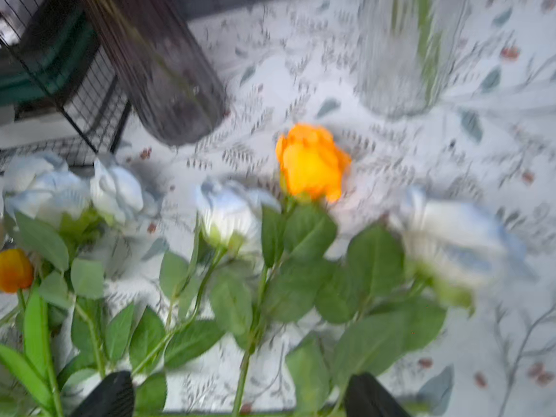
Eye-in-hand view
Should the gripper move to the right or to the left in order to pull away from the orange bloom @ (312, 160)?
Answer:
Left.
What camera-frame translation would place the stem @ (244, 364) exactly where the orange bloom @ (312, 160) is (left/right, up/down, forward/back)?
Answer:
Right by 5.3 cm, up by 13.6 cm, forward by 2.7 cm.
